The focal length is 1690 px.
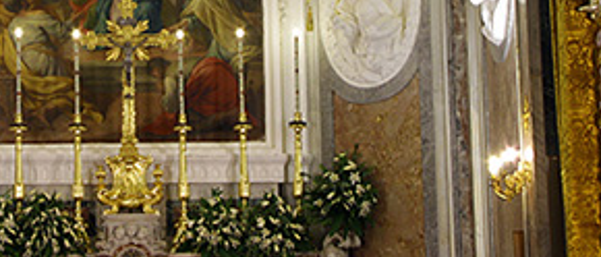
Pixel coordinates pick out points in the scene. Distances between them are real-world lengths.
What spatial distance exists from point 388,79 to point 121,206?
286cm

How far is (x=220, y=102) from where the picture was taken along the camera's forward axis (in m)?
17.0

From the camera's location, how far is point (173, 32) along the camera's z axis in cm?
1690

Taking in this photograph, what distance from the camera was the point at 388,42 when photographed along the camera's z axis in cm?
1655

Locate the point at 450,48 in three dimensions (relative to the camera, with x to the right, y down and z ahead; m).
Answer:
(1.39, -0.74, 15.87)

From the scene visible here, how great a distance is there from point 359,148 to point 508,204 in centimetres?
294

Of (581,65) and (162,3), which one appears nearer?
(581,65)

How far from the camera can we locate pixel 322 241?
1654 centimetres

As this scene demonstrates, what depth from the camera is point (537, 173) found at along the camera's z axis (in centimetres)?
1279

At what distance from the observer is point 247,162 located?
16.7 meters

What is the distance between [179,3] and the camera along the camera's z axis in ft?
55.9

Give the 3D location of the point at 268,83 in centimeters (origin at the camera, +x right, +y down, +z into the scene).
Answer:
(-32, -45, 1704)

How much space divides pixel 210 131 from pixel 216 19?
114cm

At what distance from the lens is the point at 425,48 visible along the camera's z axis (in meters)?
16.2

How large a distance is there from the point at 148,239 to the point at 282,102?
2053mm

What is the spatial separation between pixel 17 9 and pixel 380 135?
3845mm

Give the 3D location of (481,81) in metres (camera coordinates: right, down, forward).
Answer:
(1.60, -0.42, 15.17)

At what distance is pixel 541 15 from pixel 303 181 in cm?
441

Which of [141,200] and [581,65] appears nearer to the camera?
[581,65]

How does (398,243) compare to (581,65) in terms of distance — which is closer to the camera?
(581,65)

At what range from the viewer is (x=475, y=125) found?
50.6ft
